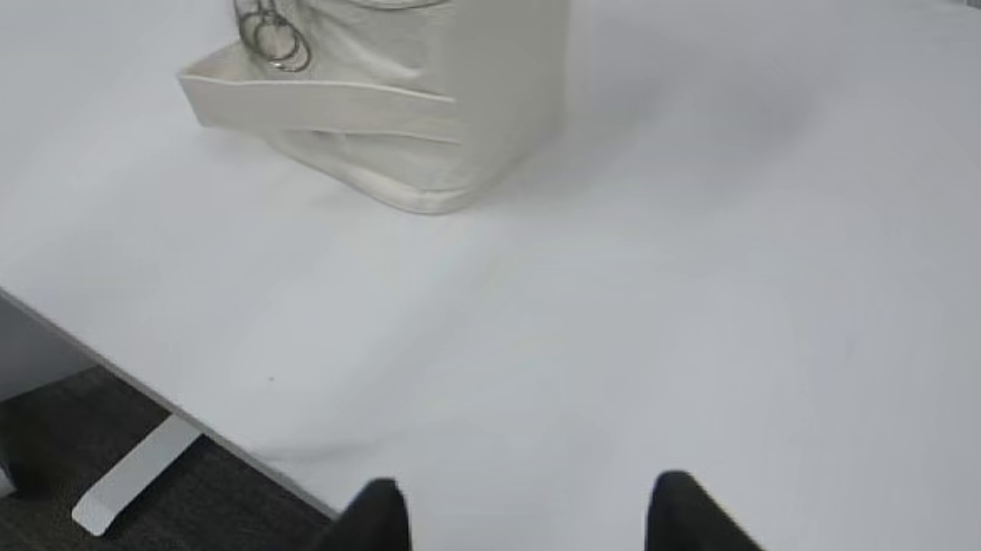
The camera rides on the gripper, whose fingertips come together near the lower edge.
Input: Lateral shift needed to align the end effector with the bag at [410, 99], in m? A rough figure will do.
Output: Estimate: 0.05 metres to the left.
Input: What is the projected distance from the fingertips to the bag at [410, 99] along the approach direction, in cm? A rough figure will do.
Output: That'd be 33 centimetres.
